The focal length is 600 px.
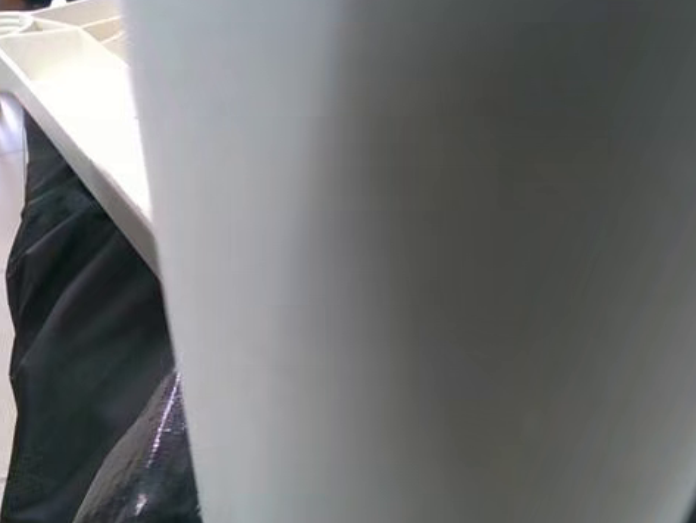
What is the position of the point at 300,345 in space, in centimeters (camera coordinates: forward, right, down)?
(5.3, -0.4, 0.8)

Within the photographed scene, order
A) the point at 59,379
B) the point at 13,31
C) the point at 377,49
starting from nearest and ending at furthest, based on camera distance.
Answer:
the point at 377,49 → the point at 59,379 → the point at 13,31

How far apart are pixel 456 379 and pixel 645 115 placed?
2.6cm

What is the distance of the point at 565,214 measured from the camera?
48mm

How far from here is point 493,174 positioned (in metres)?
0.046

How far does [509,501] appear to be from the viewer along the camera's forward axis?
57 millimetres

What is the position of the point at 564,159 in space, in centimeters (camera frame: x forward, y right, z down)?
(4.6, 1.7, -0.8)

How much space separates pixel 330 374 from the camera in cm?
5.4

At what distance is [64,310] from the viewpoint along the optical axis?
26.5 centimetres

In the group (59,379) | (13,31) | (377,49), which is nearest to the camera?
(377,49)

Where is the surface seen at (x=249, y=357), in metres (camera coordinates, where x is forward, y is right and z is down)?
(0.056, -0.009, 0.009)

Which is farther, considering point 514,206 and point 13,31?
point 13,31

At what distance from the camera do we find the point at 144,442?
0.064 m

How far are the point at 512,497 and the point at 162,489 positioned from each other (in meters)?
0.035

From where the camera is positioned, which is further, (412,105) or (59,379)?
(59,379)

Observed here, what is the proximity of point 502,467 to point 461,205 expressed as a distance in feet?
0.084

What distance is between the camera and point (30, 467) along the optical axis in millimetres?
217

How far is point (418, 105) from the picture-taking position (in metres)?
0.045

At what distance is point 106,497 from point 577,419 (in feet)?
0.156

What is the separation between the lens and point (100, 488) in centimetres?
6.2

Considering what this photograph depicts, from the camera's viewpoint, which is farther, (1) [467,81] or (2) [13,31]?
(2) [13,31]
